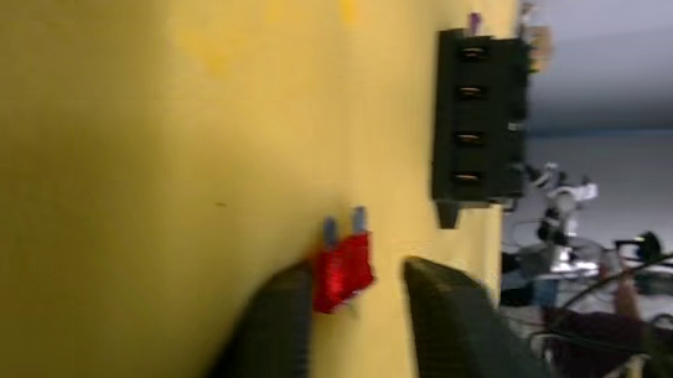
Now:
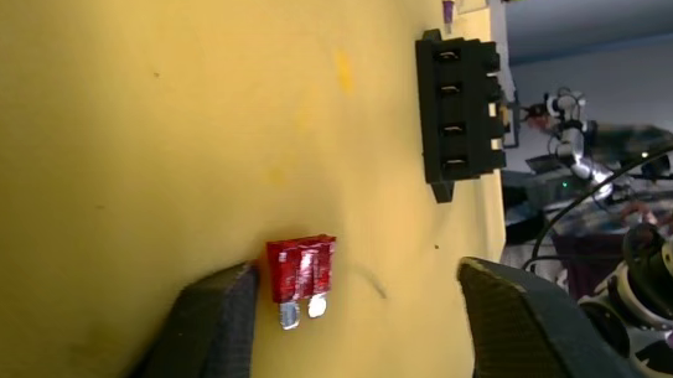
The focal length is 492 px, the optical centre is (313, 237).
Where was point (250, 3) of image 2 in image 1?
out of view
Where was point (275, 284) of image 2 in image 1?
moved
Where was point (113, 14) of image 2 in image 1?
out of view
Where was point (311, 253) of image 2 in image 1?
moved
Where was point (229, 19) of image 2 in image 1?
out of view
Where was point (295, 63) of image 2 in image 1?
out of view
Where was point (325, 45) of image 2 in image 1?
out of view
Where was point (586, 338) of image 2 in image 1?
on the gripper
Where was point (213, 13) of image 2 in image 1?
out of view
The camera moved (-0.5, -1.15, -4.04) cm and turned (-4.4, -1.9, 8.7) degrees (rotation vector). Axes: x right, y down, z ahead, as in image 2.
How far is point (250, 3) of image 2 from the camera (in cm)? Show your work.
Same point in image 1: out of view, so can't triangulate
Depth ~ 9.8 cm
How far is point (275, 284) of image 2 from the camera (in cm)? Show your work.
Same point in image 1: it moved, so can't triangulate
Depth ~ 9.5 cm
